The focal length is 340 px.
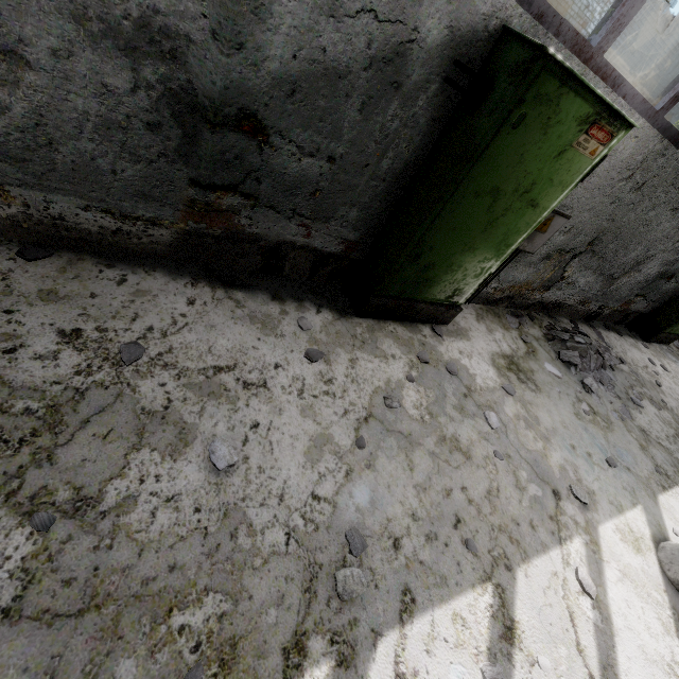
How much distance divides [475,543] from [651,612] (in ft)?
6.01

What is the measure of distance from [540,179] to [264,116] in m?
2.32

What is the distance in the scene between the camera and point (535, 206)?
10.3ft

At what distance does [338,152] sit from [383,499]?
8.81ft

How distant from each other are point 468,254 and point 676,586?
369 cm

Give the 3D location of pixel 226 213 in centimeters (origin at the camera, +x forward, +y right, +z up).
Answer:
(284, -94, 105)

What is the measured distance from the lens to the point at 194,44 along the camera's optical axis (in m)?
1.96

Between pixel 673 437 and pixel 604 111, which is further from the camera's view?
pixel 673 437

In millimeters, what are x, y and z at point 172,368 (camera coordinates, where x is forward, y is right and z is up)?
(2416, -1189, -208)

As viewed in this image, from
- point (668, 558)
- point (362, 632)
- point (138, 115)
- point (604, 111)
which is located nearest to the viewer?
point (362, 632)

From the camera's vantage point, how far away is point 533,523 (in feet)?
9.68

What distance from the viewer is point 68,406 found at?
1.99 meters

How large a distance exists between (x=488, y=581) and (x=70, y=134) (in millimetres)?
4096

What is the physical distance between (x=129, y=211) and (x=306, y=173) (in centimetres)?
139

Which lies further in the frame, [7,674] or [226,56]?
[226,56]

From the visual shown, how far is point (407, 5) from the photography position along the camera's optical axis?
6.88 ft

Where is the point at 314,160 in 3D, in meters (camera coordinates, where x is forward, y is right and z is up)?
(2.70, -0.20, 1.42)

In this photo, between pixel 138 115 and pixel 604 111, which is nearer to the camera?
pixel 138 115

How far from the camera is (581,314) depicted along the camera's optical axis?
6629 millimetres

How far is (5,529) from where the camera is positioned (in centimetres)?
157

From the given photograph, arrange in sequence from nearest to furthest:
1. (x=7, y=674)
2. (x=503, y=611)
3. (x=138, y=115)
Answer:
(x=7, y=674) < (x=138, y=115) < (x=503, y=611)

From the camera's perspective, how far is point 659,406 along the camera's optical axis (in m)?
5.71

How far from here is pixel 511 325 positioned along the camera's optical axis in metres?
5.23
